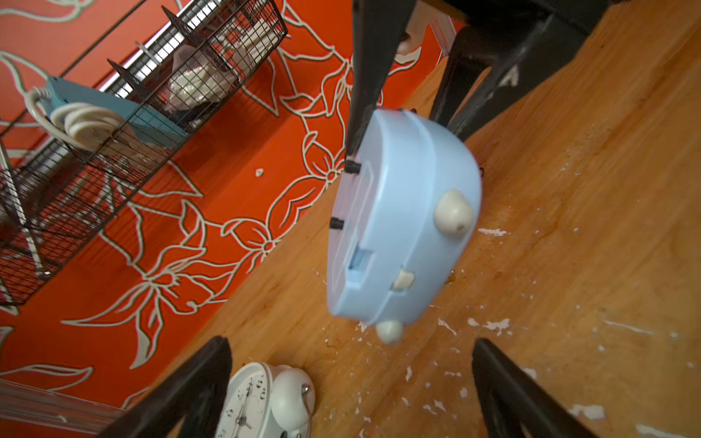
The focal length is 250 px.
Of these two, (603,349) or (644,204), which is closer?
(603,349)

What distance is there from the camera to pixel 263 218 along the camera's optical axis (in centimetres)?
59.5

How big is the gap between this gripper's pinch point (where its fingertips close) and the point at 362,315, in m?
0.014

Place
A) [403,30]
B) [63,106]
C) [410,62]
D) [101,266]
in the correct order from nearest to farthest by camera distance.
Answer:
1. [403,30]
2. [63,106]
3. [101,266]
4. [410,62]

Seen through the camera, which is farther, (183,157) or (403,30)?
(183,157)

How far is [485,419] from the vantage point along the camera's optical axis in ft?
0.280

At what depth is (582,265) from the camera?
188 mm

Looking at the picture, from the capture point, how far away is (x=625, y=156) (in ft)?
0.705

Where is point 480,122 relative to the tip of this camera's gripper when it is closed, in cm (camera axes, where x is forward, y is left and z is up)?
(0.8, -5.3, 8.6)

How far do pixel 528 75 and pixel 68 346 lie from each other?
801 millimetres

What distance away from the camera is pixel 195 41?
41.0cm

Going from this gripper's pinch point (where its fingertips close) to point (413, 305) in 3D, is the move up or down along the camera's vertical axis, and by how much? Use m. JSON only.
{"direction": "up", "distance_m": 0.018}

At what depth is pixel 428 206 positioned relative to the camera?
0.075 m

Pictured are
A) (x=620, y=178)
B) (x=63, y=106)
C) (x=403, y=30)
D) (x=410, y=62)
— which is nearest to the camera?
(x=403, y=30)

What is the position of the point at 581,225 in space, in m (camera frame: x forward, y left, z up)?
(0.205, -0.189, -0.010)

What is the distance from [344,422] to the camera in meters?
0.231

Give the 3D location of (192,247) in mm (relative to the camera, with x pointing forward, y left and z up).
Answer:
(543, 359, -74)

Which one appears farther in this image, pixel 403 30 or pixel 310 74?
pixel 310 74

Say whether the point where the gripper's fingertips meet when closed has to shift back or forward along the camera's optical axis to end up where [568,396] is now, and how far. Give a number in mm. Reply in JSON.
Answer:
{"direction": "forward", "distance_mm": 57}

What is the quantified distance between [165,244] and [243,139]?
265 millimetres

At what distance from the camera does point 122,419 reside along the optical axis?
0.060 meters

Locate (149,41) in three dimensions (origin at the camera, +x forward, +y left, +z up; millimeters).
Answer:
(419, 352, 273)

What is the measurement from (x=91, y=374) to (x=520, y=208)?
2.735 ft

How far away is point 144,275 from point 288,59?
0.528 m

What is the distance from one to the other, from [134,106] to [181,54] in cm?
10.3

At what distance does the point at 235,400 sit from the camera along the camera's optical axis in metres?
0.281

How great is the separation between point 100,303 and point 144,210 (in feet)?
0.648
